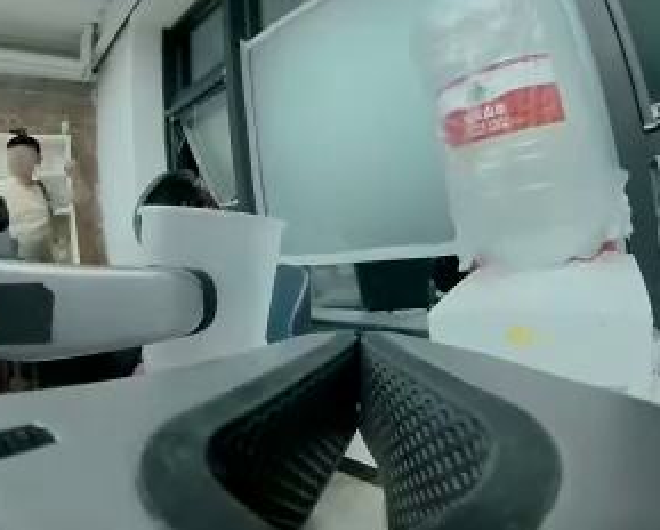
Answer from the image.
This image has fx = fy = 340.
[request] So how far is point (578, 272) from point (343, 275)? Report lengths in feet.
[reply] 4.8 feet
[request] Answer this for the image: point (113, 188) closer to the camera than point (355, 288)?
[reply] no
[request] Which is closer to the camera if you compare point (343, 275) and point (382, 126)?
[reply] point (382, 126)
